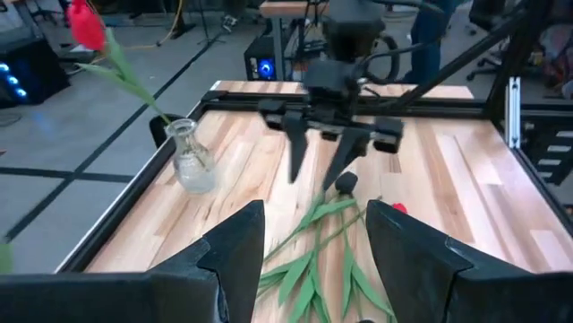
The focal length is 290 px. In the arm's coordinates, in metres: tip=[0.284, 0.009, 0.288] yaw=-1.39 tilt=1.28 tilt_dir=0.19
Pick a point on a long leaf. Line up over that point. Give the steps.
Long leaf: pixel (371, 294)
Going straight down, the gripper lands: below the picture
Error right in the picture: about 0.087 m
Error up in the picture: about 0.123 m
Picture right, in the arm's axes = (cos(yaw), sin(yaw)) = (cos(-1.39), sin(-1.39)) = (0.180, -0.984)
Picture up, in the arm's axes = (-sin(yaw), cos(yaw)) = (0.984, 0.180)
Move = error right * picture right + error up * picture up = 0.087 * (0.180, -0.984) + 0.123 * (0.984, 0.180) = (0.137, -0.063) m
Goal = tip + move = (0.284, 0.009) + (0.137, -0.063) = (0.421, -0.054) m
Length of the move = sqrt(0.137^2 + (-0.063)^2) = 0.151 m
Lined up before the move (within 0.02 m)? 0.151 >= 0.02, so no
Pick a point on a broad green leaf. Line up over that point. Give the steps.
Broad green leaf: pixel (293, 274)
Going straight down, the gripper lands: below the picture
Error right in the picture: about -0.015 m
Error up in the picture: about 0.152 m
Picture right, in the arm's axes = (cos(yaw), sin(yaw)) = (cos(-1.39), sin(-1.39)) = (0.180, -0.984)
Picture up, in the arm's axes = (-sin(yaw), cos(yaw)) = (0.984, 0.180)
Move = error right * picture right + error up * picture up = -0.015 * (0.180, -0.984) + 0.152 * (0.984, 0.180) = (0.147, 0.042) m
Goal = tip + move = (0.284, 0.009) + (0.147, 0.042) = (0.431, 0.051) m
Length of the move = sqrt(0.147^2 + 0.042^2) = 0.153 m
Lined up before the move (within 0.02 m)? 0.153 >= 0.02, so no
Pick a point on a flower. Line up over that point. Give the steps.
Flower: pixel (86, 26)
Going straight down, the gripper lands: below the picture
Error right in the picture: about -0.233 m
Error up in the picture: about 0.262 m
Picture right, in the arm's axes = (cos(yaw), sin(yaw)) = (cos(-1.39), sin(-1.39)) = (0.180, -0.984)
Picture up, in the arm's axes = (-sin(yaw), cos(yaw)) = (0.984, 0.180)
Move = error right * picture right + error up * picture up = -0.233 * (0.180, -0.984) + 0.262 * (0.984, 0.180) = (0.216, 0.276) m
Goal = tip + move = (0.284, 0.009) + (0.216, 0.276) = (0.500, 0.285) m
Length of the move = sqrt(0.216^2 + 0.276^2) = 0.350 m
Lined up before the move (within 0.02 m)? 0.350 >= 0.02, so no
